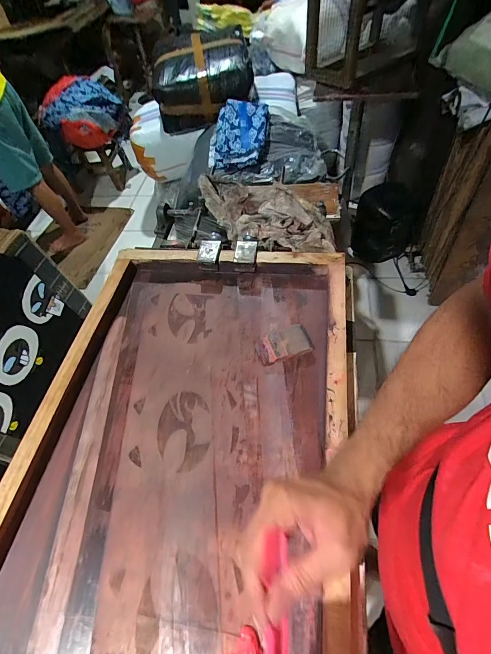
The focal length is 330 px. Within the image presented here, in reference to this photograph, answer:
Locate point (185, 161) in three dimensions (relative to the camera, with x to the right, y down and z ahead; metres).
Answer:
(-0.358, -0.994, 1.987)

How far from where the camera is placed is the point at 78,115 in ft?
7.031

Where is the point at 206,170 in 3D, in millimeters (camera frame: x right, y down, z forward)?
(-191, -773, 1627)

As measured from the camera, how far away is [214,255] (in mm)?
818

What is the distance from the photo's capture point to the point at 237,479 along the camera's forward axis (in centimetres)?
57.2

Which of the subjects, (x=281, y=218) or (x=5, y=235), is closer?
(x=281, y=218)

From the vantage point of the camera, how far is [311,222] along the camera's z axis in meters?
0.893

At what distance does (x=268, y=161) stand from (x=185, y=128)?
2.405 ft

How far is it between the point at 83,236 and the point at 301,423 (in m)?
2.247

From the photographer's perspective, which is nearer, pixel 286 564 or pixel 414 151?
pixel 286 564

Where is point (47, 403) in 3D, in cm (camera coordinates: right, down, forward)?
(-39.0, 15.1, 65.0)

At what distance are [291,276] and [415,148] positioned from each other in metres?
0.944

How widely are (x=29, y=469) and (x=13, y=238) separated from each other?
109.6cm

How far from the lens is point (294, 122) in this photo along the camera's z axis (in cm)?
165.7

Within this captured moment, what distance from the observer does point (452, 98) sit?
3.795 ft

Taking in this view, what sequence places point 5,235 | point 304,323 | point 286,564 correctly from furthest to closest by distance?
1. point 5,235
2. point 304,323
3. point 286,564

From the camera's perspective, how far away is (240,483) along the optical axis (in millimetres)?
568

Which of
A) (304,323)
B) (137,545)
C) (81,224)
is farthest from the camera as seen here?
(81,224)

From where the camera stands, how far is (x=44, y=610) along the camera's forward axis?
48.9cm

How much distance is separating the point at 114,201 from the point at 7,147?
2.785 ft

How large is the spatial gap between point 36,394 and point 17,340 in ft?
0.808

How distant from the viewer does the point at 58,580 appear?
0.510 meters

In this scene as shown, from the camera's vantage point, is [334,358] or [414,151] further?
[414,151]
